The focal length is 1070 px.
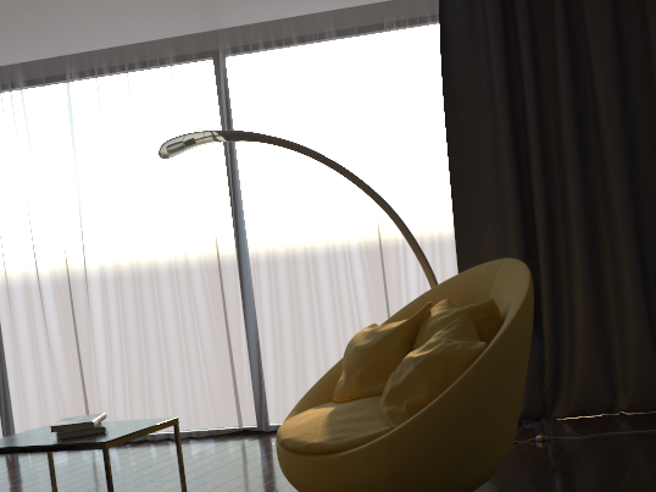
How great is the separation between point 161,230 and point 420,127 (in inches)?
73.3

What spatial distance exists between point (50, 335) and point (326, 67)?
261 cm

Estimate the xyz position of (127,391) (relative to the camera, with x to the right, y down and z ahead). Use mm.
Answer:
(-1336, 976, 7315)

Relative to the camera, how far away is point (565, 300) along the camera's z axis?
6128mm

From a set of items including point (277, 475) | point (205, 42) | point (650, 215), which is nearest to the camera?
point (277, 475)

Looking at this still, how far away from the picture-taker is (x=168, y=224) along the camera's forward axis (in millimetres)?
7175

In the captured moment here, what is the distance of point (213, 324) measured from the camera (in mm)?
7127

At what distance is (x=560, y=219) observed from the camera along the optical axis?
6.11m

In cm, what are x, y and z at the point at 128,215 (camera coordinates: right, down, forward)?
(-131, -20, 731)

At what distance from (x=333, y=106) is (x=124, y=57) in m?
1.46

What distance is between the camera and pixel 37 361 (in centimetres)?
754

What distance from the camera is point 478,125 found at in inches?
244

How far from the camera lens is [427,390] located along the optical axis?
13.4 ft

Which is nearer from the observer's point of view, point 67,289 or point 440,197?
point 440,197

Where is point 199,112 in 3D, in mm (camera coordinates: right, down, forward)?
(-817, -851, 7102)

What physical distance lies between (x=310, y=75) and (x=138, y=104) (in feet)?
3.85

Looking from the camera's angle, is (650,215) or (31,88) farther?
(31,88)

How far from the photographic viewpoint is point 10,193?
7.60m

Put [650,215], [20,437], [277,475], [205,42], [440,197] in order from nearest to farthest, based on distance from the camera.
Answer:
[20,437]
[277,475]
[650,215]
[440,197]
[205,42]

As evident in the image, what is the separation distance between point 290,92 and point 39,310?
233 cm

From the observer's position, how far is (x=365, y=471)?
13.0ft

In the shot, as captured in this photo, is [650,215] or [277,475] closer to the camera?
[277,475]

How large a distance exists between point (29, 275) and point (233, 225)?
150cm
